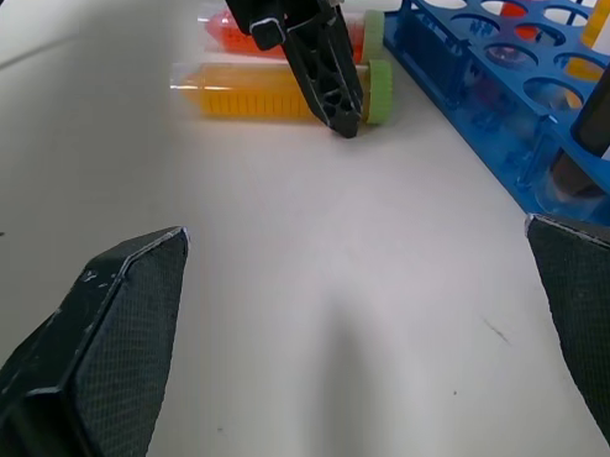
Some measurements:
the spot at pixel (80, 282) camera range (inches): 3
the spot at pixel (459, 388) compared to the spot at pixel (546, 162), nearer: spot at pixel (459, 388)
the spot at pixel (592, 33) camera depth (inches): 10
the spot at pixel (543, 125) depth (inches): 8
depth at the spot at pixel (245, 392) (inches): 6
